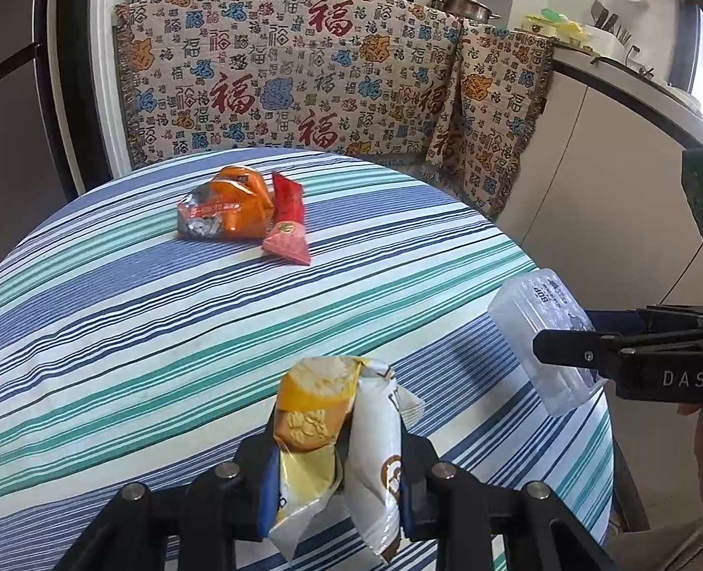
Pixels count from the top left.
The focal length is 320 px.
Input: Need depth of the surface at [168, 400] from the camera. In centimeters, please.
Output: approx. 15.6 cm
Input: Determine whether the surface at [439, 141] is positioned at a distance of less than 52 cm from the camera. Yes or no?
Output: no
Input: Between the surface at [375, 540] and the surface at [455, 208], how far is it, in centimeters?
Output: approx. 38.2 cm
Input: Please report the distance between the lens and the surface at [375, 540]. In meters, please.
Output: approx. 0.060 m
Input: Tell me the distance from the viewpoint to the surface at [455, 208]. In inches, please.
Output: approx. 15.1 in
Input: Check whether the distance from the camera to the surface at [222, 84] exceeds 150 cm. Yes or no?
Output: no
